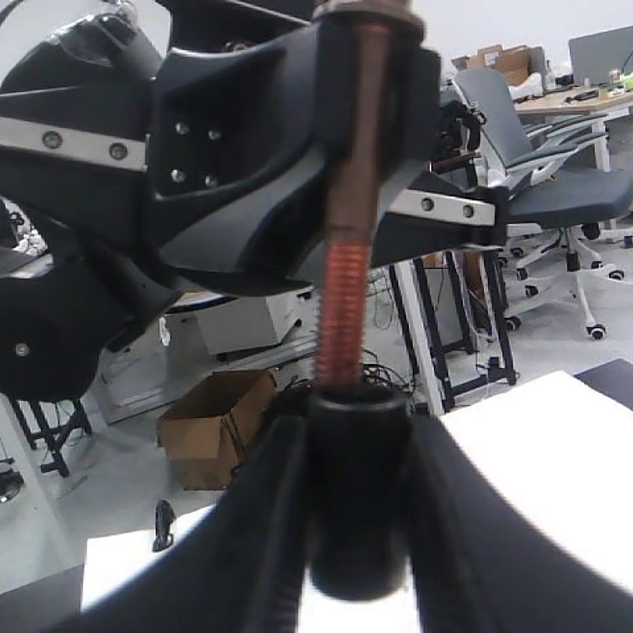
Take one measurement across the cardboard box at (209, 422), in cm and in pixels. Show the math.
True size ≈ 41.3 cm
Edges: (182, 482), (234, 371)
Size in pixels = √((234 - 182)² + (482 - 371)²) = 123 px
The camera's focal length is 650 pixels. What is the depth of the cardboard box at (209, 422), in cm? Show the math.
Distance = focal length × true size / size in pixels = 650 × 41.3 / 123 = 218.3 cm
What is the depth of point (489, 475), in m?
0.665
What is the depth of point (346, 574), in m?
0.105
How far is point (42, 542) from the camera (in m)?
2.069
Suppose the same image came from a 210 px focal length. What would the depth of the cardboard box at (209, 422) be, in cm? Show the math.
Distance = focal length × true size / size in pixels = 210 × 41.3 / 123 = 70.5 cm
